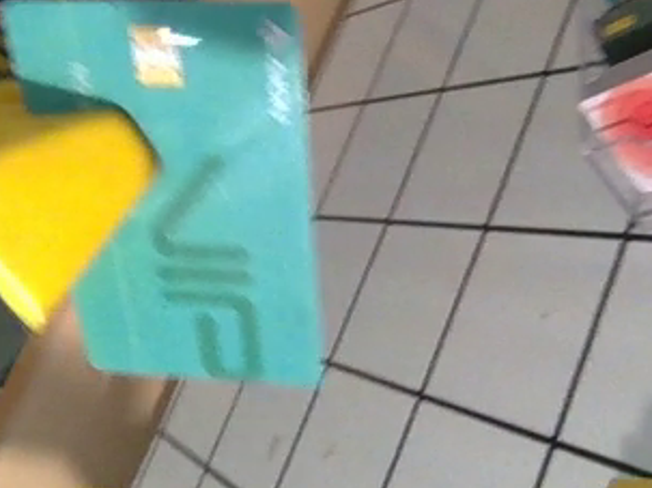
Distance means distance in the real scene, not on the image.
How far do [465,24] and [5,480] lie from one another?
0.54 m

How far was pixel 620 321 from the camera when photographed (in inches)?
14.69

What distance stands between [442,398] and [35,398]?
1.433ft

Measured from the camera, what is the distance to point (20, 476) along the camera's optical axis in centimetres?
74.3

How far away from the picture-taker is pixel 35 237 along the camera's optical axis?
0.15m

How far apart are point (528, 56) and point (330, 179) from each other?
199 mm

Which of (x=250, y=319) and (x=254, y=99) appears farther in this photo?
(x=250, y=319)

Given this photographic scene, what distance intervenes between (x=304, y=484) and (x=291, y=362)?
1.157 ft

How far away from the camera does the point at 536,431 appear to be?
385mm

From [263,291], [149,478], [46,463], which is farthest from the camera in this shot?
[46,463]

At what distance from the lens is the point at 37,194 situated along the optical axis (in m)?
0.15

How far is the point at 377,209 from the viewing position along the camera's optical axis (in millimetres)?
582

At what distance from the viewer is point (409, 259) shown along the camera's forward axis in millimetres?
525

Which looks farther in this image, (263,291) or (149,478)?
(149,478)

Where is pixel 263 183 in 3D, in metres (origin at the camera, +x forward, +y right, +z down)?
(0.160, -0.012, -0.011)

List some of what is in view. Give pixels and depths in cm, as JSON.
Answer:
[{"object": "teal credit card", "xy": [203, 209], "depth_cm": 16.5}]

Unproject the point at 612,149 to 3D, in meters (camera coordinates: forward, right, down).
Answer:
(0.368, 0.125, -0.041)

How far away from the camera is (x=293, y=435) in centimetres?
54.6
